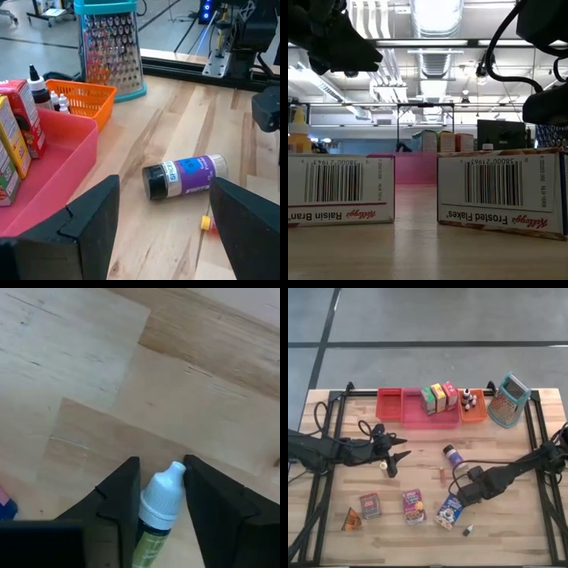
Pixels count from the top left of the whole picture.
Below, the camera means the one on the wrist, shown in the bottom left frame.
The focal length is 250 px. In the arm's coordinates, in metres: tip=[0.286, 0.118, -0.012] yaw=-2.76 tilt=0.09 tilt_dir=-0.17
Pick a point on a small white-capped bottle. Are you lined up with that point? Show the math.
Small white-capped bottle: pixel (160, 500)
Going straight down, the gripper lands at: (168, 469)
Gap right in the image ~ -0.003 m
Gap up in the image ~ -0.004 m
Image right, in the arm's axes = (cos(yaw), sin(yaw)) = (cos(-2.76), sin(-2.76)) = (-0.928, -0.372)
Image up, in the arm's axes = (-sin(yaw), cos(yaw)) = (0.372, -0.928)
Move = gap right * image right + gap up * image up = -0.003 * (-0.928, -0.372) + (-0.004) * (0.372, -0.928) = (0.001, 0.005) m
New position = tip + move = (0.286, 0.118) + (0.001, 0.005) = (0.287, 0.123) m
Distance to move = sqrt(0.001**2 + 0.005**2) = 0.005 m
Lined up (within 0.02 m)? 0.005 < 0.02, so yes
